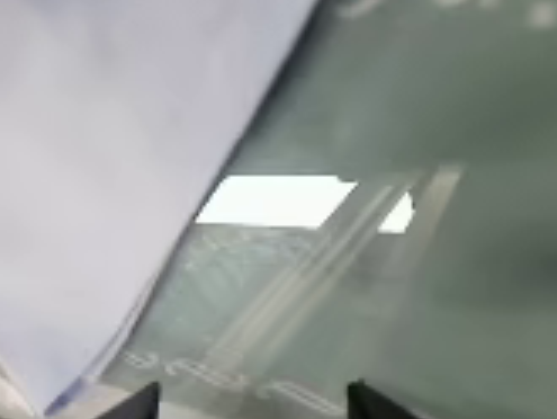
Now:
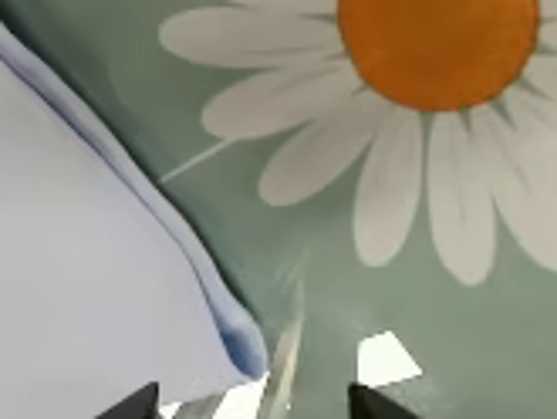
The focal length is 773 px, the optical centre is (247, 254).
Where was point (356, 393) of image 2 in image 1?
on the gripper
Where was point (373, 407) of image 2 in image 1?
on the gripper
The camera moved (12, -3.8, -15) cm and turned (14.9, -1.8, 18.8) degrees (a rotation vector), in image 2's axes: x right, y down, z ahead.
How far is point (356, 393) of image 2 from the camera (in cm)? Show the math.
Match in image 1: it moves with the camera, so can't triangulate
Depth by eye ≈ 19.1 cm
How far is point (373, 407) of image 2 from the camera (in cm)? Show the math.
Match in image 1: it moves with the camera, so can't triangulate
Depth by eye ≈ 17.7 cm
